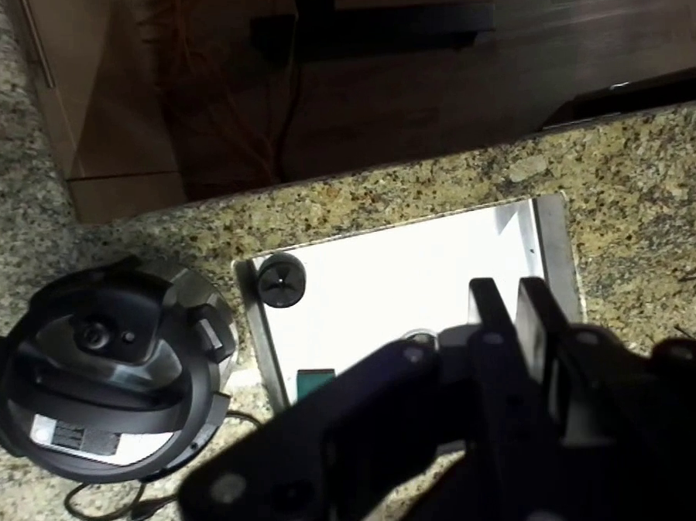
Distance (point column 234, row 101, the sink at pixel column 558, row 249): 1029mm
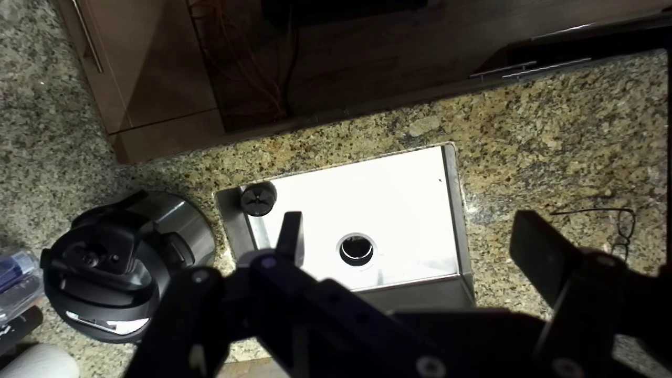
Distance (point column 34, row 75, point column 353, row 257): 814mm
